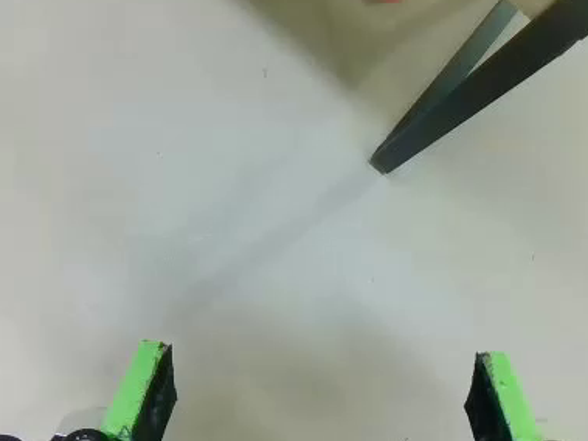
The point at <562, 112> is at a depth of 26 centimeters.
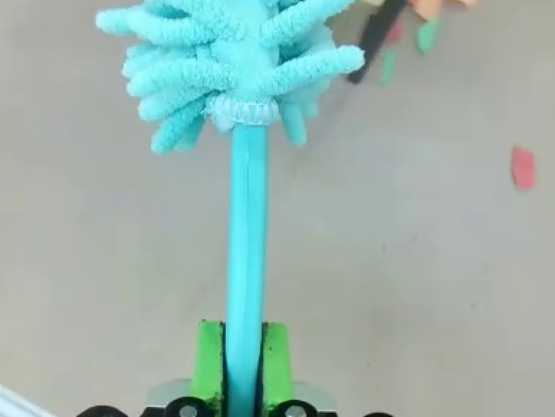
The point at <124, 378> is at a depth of 45 centimeters.
